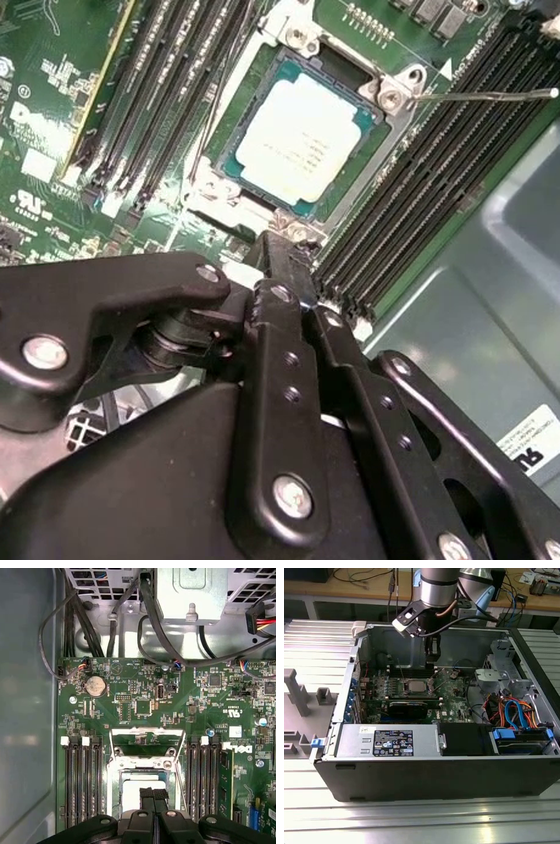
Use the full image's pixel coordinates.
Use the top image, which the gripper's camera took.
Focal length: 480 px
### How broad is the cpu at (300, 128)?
To grasp the cpu at (300, 128), the gripper must open about 4.4 cm.

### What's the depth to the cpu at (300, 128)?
From the lens, the cpu at (300, 128) is about 20.1 cm away.

